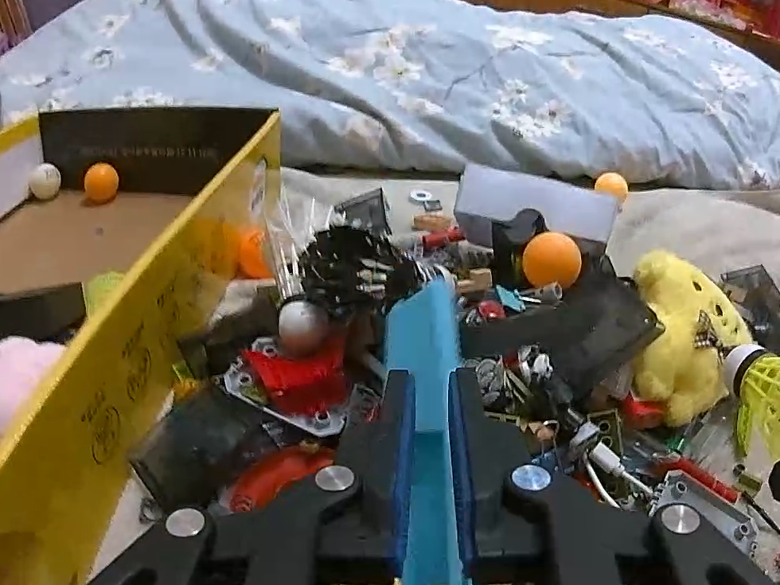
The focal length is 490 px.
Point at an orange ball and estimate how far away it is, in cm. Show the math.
Location: (551, 258)
Opposite edges: (522, 259), (581, 259)
Span in pixels = 581 − 522 = 59 px
Physical span ≈ 3.9 cm
Depth = focal length × physical span / span in pixels = 490 × 3.9 / 59 = 32.4 cm
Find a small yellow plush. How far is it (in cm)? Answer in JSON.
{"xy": [676, 373], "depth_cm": 21.9}
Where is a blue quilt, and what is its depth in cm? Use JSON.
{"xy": [375, 75], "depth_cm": 62.8}
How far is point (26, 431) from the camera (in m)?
0.109
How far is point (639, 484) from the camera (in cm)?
20.3
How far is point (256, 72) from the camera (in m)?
0.630
